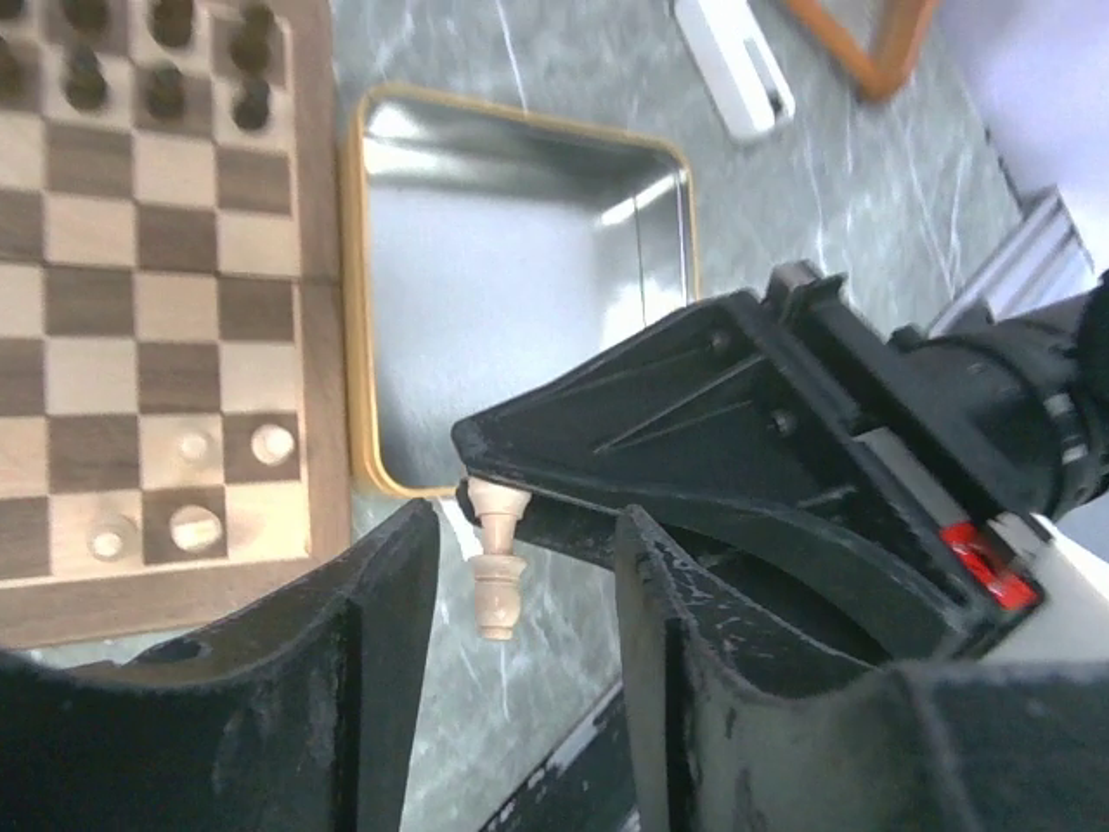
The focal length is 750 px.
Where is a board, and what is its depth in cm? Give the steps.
Location: (80, 302)
Edge pixels: (85, 113), (85, 637)
Span in the image = 637 - 113 = 524 px
Real span ≈ 20.5 cm
Depth = focal length * real span / span in the image = 750 * 20.5 / 524 = 29.3 cm
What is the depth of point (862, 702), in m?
0.036
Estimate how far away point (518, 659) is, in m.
0.393
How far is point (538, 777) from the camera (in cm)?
39.0
